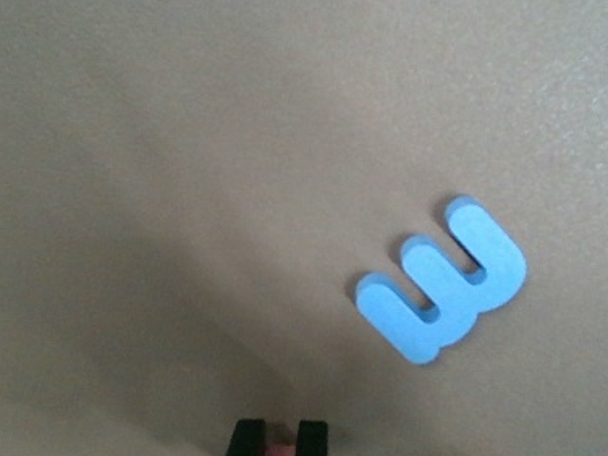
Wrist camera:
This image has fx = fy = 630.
Say the depth of the spot at pixel [573, 322]. I need it in cm. Round it. Digits only.
Answer: 15
distance camera the spot at pixel [41, 214]
I need it in cm. Round it. Digits only.
Answer: 15
Find the distance between the spot at pixel [409, 422] and the spot at pixel [41, 214]. I need it in cm. Round it. Digits only.
Answer: 11
Estimate depth: the spot at pixel [225, 201]. I need it in cm. Round it. Digits only.
Answer: 15
From the camera's point of view, is the spot at pixel [434, 358] more than 12 centimeters away?
Answer: yep
Okay, the spot at pixel [409, 422] versus the spot at pixel [515, 112]: which one's closer to the camera?
Answer: spot at pixel [515, 112]
Now find how far the spot at pixel [225, 201] is from the spot at pixel [434, 358]. I need it in cm. Round it. Digits only.
Answer: 6
So how far away from us is the spot at pixel [156, 178] in this picture? I need it in cm. Round it. Digits only.
Answer: 15
